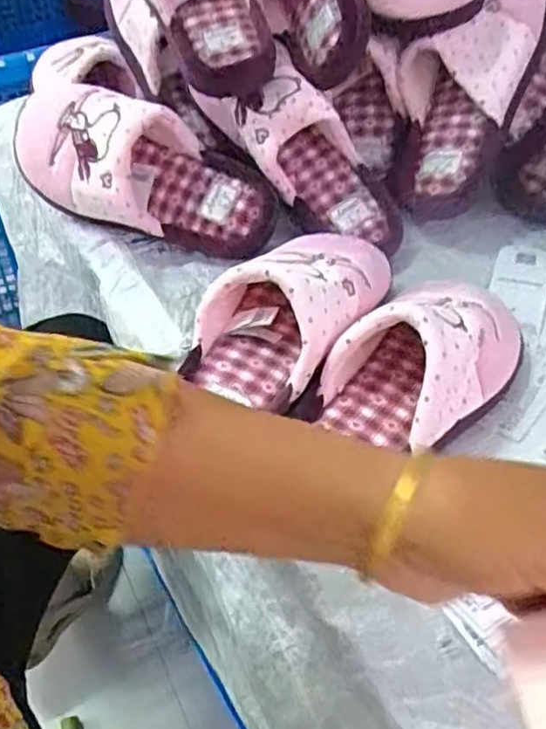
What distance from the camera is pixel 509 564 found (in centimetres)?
25.9

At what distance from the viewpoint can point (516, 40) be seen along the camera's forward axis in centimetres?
58.5

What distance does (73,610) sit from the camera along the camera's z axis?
0.830m

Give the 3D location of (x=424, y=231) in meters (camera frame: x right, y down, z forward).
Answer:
(0.128, -0.113, 0.603)

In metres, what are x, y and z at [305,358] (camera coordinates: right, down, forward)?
(0.020, -0.003, 0.437)

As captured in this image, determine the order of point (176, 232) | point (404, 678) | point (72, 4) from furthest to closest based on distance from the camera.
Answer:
1. point (72, 4)
2. point (176, 232)
3. point (404, 678)

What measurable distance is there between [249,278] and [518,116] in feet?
1.099

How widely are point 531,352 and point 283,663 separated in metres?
0.282

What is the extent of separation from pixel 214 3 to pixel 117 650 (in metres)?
0.750

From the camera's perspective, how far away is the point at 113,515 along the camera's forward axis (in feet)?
0.951

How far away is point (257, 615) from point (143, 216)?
0.319 meters

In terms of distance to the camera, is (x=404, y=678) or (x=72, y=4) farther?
(x=72, y=4)

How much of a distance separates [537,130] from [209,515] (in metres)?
0.519

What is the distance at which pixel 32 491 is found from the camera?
286 mm

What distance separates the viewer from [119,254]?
55.8 centimetres

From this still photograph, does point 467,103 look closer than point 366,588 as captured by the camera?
No

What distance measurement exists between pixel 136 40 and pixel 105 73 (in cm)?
4.3

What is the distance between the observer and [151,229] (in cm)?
55.8

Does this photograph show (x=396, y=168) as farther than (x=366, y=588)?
Yes

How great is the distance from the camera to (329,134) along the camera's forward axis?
570mm

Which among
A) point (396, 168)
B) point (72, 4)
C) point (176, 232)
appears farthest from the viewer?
point (72, 4)

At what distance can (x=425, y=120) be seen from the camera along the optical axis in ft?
2.043

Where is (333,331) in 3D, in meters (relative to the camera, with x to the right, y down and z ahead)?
(0.038, -0.021, 0.447)
